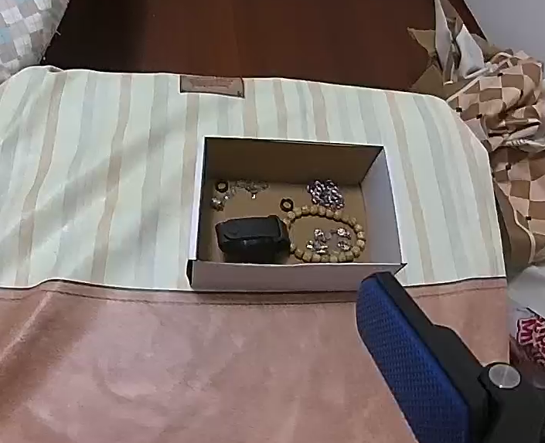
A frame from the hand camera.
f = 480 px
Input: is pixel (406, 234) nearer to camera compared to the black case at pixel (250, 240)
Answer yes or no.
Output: No
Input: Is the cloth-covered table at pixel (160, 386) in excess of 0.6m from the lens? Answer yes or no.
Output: No
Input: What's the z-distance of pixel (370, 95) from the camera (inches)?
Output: Pixel (370, 95) sits about 22.1in away.
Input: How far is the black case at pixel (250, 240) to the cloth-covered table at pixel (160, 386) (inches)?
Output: The distance is about 5.8in.
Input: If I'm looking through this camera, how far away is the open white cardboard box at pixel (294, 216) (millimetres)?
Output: 470mm.
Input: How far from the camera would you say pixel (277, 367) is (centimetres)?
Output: Close to 41.1cm.
